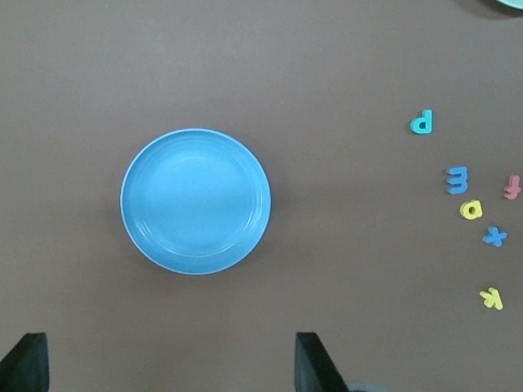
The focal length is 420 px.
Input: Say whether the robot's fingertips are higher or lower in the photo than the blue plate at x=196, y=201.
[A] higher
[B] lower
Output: B
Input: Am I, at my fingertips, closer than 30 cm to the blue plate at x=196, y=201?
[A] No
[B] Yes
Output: A
